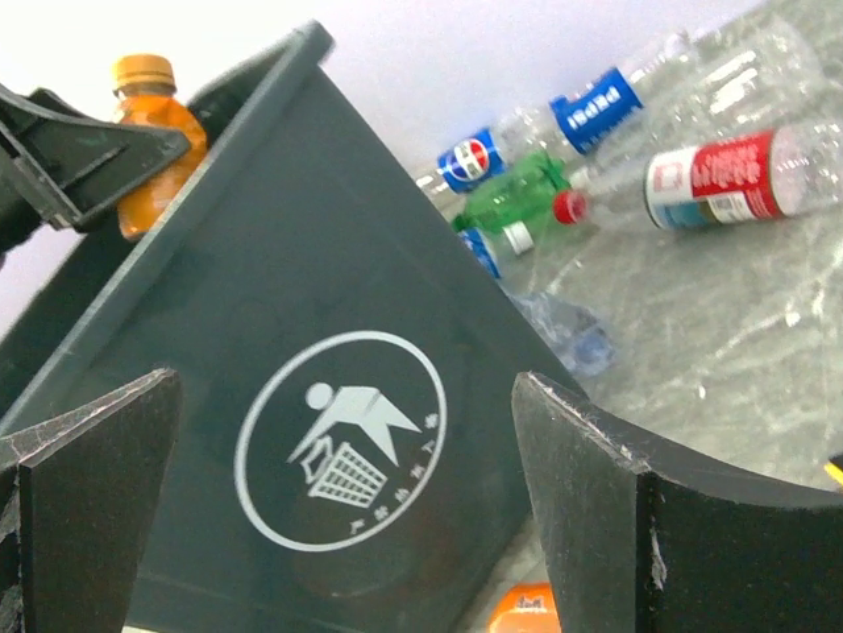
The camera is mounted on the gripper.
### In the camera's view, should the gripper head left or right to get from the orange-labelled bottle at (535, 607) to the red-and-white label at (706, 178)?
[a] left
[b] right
b

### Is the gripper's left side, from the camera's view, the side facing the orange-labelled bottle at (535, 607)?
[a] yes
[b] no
b

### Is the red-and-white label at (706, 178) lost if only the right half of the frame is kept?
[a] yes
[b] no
b

